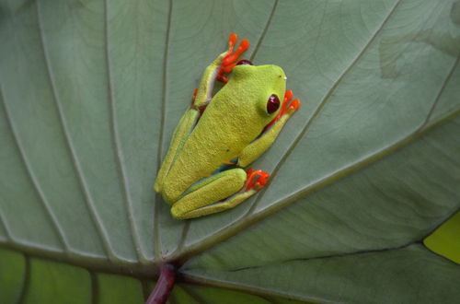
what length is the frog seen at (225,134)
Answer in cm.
~5.6 cm
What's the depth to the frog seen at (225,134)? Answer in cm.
~20.9 cm
